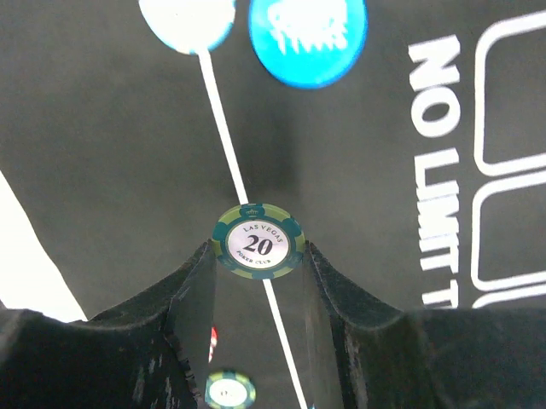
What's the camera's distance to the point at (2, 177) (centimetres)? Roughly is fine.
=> ~18 cm.
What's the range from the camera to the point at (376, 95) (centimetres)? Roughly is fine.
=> ~16 cm.
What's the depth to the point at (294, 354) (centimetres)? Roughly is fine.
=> ~23 cm.
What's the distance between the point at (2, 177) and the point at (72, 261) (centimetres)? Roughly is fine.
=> ~6 cm.
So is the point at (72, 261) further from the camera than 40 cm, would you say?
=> No.
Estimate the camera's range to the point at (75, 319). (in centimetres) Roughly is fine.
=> ~22 cm.
